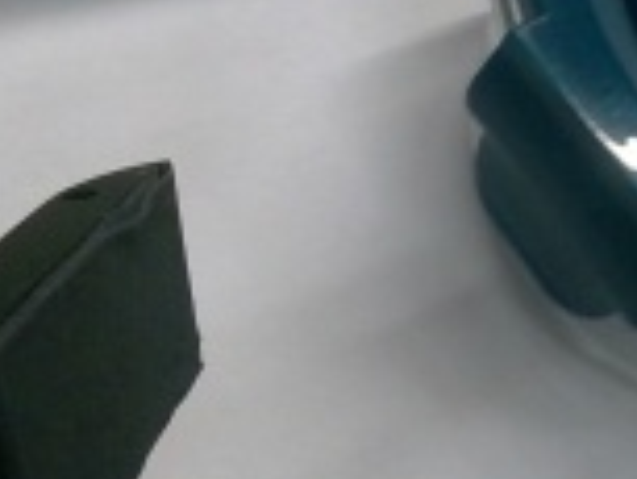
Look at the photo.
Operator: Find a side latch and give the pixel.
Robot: (572,197)
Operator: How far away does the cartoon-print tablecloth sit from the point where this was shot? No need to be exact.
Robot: not in this picture
